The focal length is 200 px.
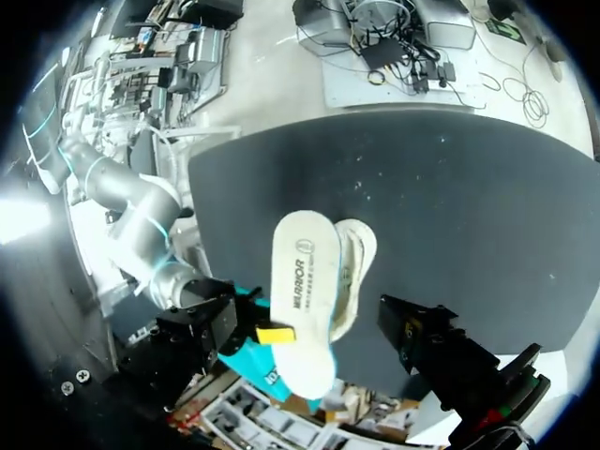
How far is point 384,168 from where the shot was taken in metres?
0.25

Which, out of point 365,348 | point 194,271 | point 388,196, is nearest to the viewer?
point 388,196

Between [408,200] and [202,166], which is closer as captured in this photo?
[408,200]

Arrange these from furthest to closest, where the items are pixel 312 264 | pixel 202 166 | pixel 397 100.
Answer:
1. pixel 397 100
2. pixel 202 166
3. pixel 312 264

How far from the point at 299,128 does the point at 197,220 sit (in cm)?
50.4

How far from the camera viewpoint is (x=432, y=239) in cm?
24.0

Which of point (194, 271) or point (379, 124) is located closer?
point (379, 124)

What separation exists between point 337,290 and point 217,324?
103 mm

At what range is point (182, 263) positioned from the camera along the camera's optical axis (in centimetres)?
31.3

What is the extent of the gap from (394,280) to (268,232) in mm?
269

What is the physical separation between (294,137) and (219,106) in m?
1.60

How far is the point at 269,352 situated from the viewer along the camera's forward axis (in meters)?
0.39

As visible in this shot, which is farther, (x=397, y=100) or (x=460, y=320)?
(x=397, y=100)

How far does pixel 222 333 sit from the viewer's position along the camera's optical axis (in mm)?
84

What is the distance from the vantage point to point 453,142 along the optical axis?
0.596 feet

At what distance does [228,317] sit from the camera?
0.09m

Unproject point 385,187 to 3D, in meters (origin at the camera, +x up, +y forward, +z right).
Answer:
(0.059, 0.257, 0.112)

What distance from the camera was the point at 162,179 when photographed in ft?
0.90

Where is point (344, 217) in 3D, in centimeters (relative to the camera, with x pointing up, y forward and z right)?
(2.1, 30.9, 6.1)

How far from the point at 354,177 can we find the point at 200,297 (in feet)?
0.90

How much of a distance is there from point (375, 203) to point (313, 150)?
12.9 cm

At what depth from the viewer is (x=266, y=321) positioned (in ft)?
0.65

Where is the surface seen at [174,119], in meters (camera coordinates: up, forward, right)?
(1.459, 1.880, -1.720)
